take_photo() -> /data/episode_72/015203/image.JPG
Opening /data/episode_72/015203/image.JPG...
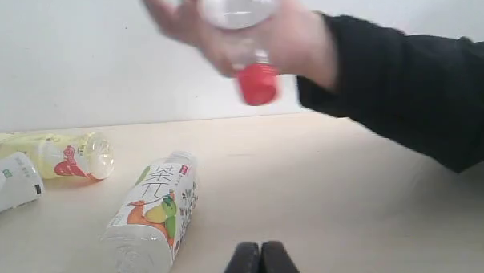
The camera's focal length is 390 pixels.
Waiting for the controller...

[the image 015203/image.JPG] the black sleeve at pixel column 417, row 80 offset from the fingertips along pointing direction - 23.8 cm
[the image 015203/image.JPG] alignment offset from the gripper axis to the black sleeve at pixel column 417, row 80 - Right 13.9 cm / up 1.9 cm
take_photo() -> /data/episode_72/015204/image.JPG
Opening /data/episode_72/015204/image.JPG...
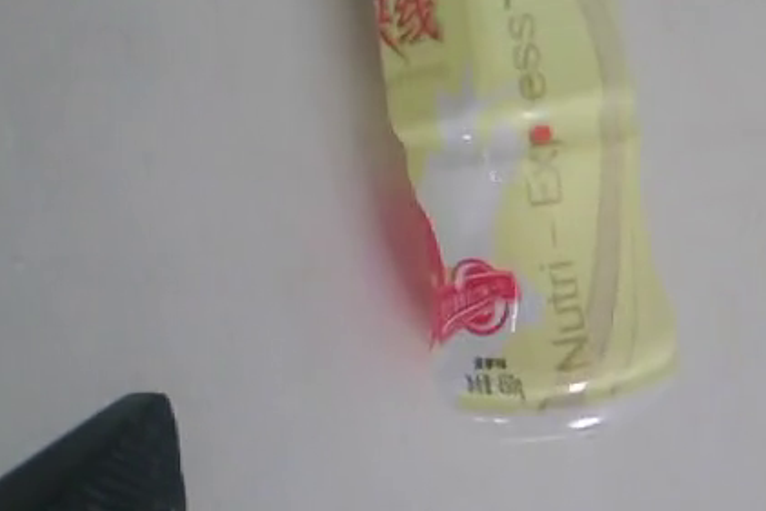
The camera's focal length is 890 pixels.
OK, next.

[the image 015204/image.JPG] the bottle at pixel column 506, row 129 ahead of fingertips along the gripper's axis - 9.8 cm
